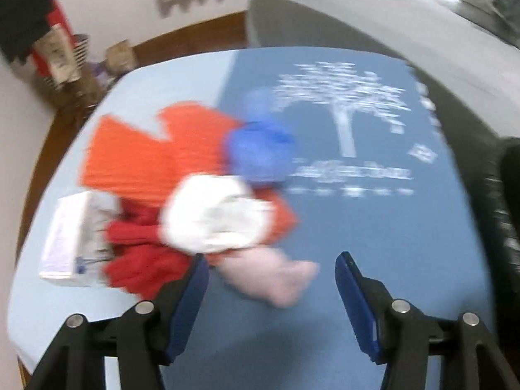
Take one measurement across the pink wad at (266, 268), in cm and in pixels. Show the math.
Real size ~ 3.8 cm
Edge pixels: (256, 298), (274, 248)
Size in pixels = sqrt((274 - 256)**2 + (298 - 248)**2) = 53 px
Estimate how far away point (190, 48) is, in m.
1.788
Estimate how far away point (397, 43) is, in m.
0.593
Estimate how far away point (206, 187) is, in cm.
15.5
